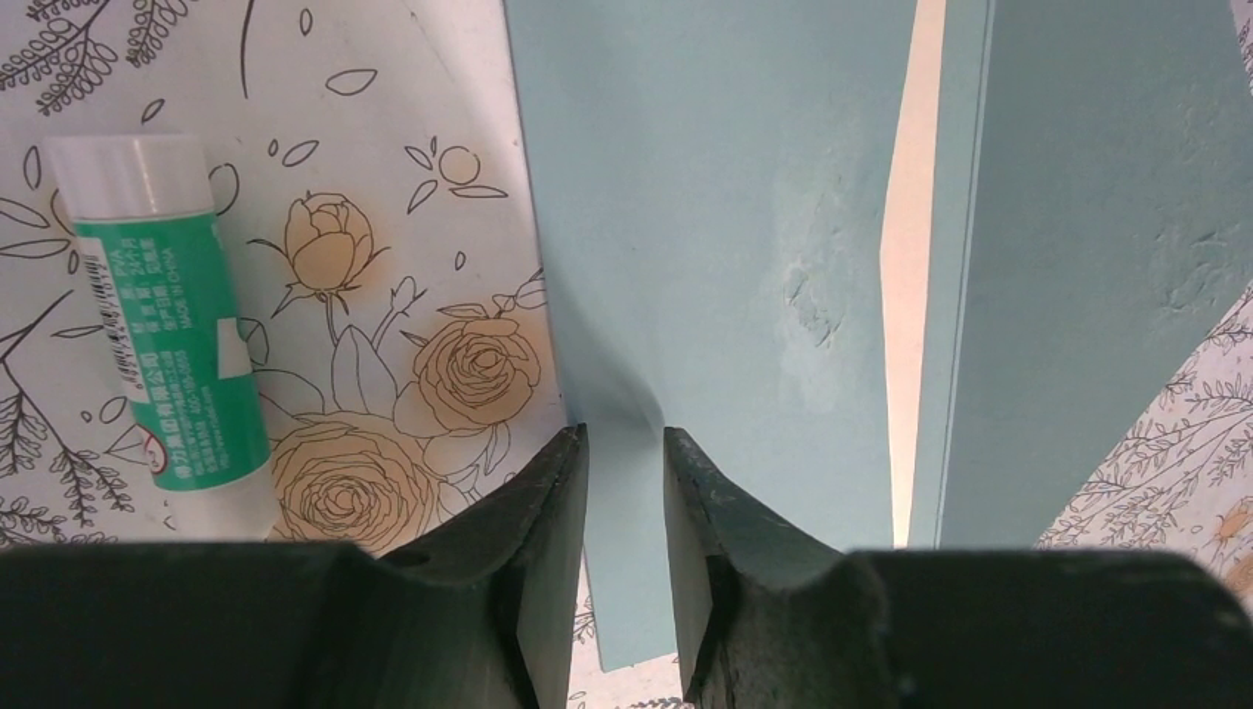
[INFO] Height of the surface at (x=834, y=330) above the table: 0.000 metres
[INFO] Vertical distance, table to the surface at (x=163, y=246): 0.019 metres
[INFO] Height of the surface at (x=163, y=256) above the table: 0.019 metres
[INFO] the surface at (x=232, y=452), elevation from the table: 0.017 metres
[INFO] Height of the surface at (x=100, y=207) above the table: 0.019 metres
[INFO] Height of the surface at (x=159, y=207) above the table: 0.017 metres
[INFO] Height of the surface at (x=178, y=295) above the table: 0.019 metres
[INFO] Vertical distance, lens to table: 0.134 metres
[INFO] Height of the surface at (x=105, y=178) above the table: 0.018 metres
